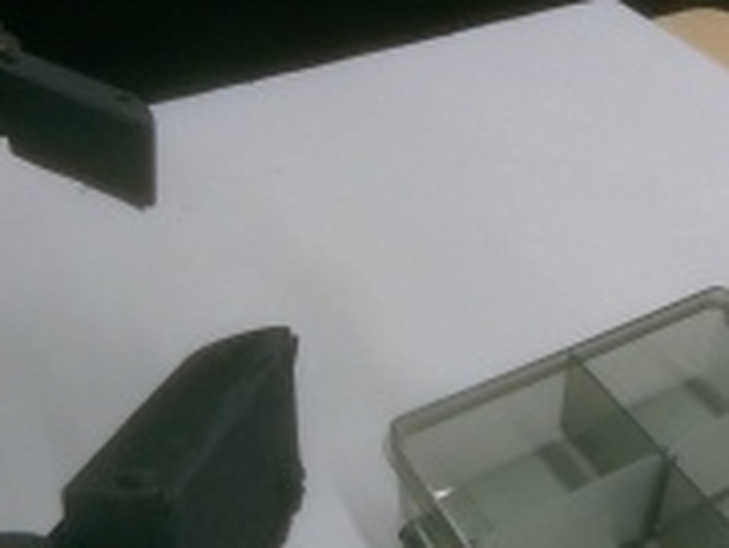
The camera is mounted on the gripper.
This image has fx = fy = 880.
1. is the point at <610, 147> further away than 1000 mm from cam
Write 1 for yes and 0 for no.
0
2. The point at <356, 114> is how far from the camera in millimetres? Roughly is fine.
Its depth is about 477 mm.
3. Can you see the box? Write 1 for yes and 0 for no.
1
